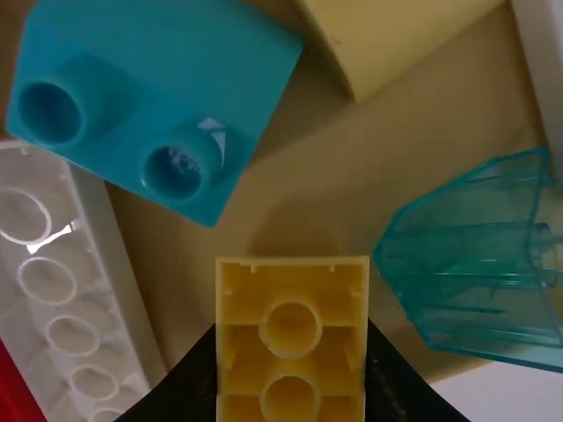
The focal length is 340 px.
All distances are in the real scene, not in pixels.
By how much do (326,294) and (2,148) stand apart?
69 millimetres

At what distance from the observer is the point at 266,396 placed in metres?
0.07

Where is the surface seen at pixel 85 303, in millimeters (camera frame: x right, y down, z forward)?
(-47, 21, 79)

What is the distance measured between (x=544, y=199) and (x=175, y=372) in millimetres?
84

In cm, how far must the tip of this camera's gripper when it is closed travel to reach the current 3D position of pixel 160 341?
3.7

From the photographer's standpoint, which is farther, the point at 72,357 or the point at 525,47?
the point at 72,357

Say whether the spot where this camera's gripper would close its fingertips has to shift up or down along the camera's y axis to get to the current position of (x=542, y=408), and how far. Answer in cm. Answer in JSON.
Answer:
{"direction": "down", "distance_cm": 2.9}

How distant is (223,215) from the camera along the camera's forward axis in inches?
3.29

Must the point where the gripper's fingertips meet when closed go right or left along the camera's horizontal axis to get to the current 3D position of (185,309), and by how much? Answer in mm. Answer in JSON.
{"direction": "left", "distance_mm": 29}

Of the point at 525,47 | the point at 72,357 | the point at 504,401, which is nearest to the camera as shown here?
the point at 525,47

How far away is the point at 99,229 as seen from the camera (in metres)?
0.07

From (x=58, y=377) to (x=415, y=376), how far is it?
0.09m

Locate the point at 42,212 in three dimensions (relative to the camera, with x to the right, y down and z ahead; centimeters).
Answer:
(-5.1, 0.0, 7.0)

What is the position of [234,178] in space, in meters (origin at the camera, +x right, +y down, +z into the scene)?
(-0.008, -0.005, 0.050)

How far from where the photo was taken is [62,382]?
0.297 ft

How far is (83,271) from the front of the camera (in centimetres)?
7.5

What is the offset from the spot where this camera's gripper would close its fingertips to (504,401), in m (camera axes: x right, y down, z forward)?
(0.069, 0.026, 0.016)

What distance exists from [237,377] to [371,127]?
0.200 ft

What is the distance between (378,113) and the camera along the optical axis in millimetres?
74

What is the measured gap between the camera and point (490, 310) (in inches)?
3.12

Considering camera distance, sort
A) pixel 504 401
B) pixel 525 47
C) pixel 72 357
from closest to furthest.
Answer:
pixel 525 47 < pixel 72 357 < pixel 504 401

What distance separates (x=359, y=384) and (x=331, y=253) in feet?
0.10

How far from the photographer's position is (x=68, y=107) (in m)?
0.04

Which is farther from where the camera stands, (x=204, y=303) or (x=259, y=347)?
(x=204, y=303)

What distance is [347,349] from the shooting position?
0.239 feet

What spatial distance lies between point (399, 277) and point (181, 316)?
5.9 centimetres
